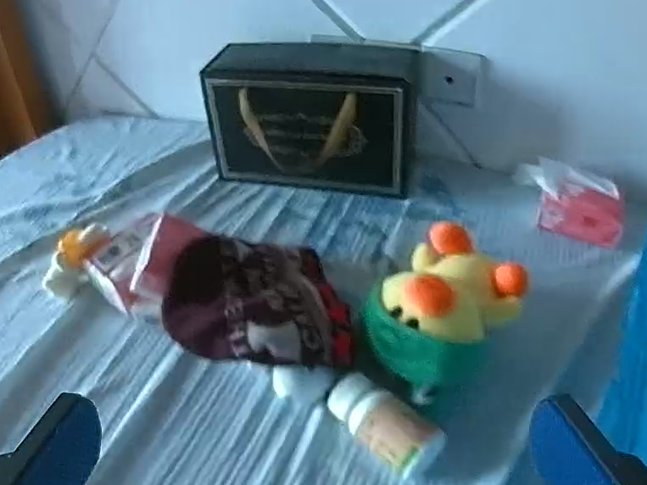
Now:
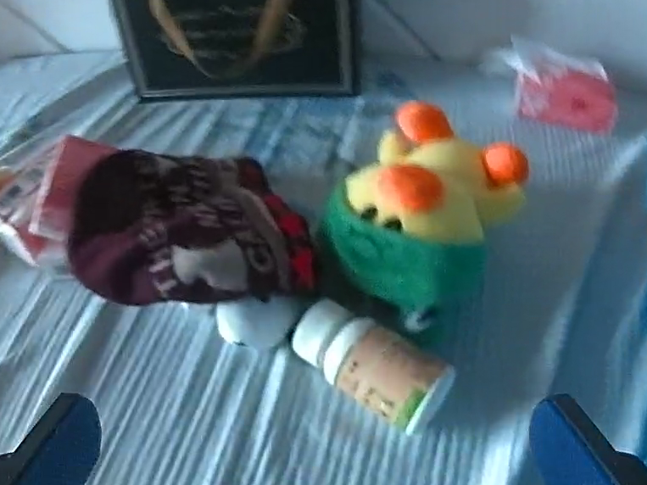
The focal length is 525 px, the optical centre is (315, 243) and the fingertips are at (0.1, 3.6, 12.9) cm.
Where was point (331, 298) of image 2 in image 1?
[361, 372]
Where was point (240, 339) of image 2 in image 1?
[288, 394]
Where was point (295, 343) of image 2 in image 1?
[330, 402]
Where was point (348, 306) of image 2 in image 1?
[373, 379]
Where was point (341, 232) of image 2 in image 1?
[374, 324]
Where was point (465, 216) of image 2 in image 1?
[470, 320]
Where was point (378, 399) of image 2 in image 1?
[385, 451]
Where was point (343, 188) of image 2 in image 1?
[379, 289]
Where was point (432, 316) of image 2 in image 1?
[434, 394]
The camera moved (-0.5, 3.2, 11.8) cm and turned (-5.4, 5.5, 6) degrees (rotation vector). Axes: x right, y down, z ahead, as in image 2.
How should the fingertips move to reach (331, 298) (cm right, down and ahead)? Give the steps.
Match in image 1: (361, 372)
Lens distortion: too large to triangulate
Estimated depth ≈ 36.2 cm
Right of the camera = (x - centre x) * depth / focal length = (331 - 315) * 36.2 / 525 = 1.1 cm
Down from the camera = (y - centre y) * depth / focal length = (298 - 243) * 36.2 / 525 = 3.8 cm
Offset = (right, down, depth) - fingertips = (1.1, 3.8, 36.2) - (0.1, 3.6, 12.9) = (1.0, 0.2, 23.3) cm
If I closed now, would that point be between the fingertips? no
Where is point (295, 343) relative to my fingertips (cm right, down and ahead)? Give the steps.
Match in image 1: (330, 402)
Lens distortion: small
Corrected for the turn = (330, 402) rotated by (5.4, -5.5, -6) degrees = (293, 350)
Shift in y = 350 - 343 = 7 px, too small to triangulate
Estimated depth ≈ 34.9 cm
Right of the camera ≈ -1.4 cm
Down from the camera ≈ 6.8 cm
Offset = (right, down, depth) - fingertips = (-1.4, 6.8, 34.9) - (0.1, 3.6, 12.9) = (-1.5, 3.2, 22.0) cm
If I closed now, would that point be between the fingertips? no
